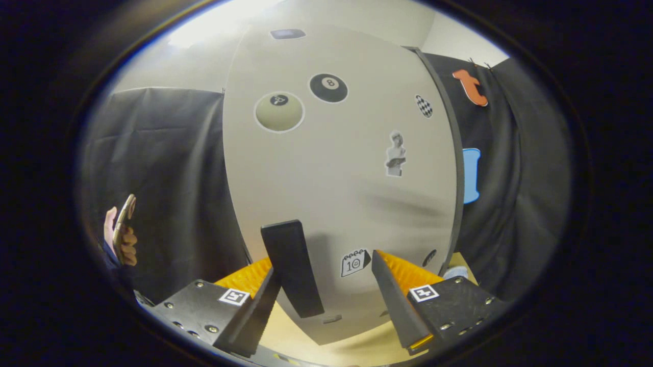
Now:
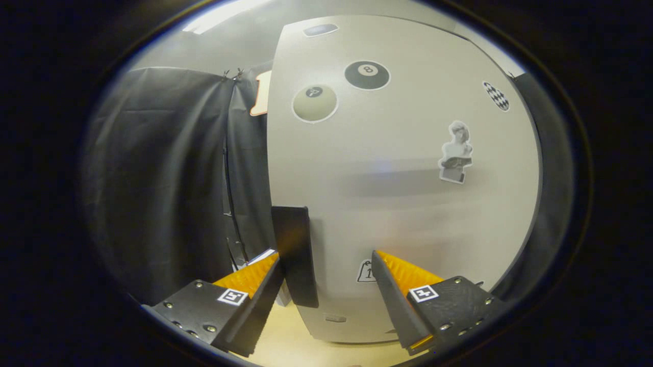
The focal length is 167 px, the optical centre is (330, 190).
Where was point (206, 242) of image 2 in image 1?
[223, 241]
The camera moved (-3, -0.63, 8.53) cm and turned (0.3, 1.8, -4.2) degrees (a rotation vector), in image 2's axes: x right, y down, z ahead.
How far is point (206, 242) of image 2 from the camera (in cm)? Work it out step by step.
In image 1: (223, 241)
Lens distortion: too large to triangulate
Depth ≈ 43.4 cm
